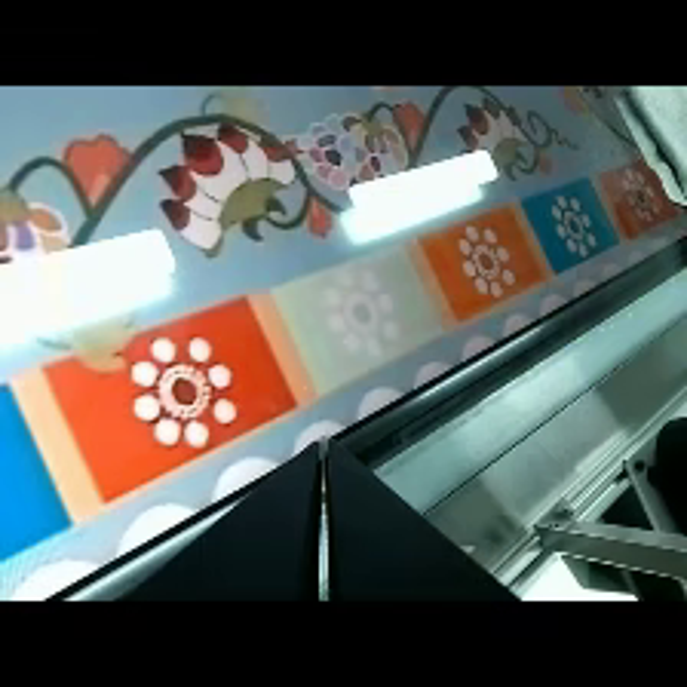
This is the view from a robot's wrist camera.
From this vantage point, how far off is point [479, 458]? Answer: about 50 centimetres
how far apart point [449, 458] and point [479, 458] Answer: about 3 centimetres
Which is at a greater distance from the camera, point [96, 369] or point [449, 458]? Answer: point [449, 458]
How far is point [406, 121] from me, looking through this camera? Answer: about 56 centimetres
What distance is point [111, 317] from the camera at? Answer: about 38 centimetres
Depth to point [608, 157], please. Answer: about 74 centimetres
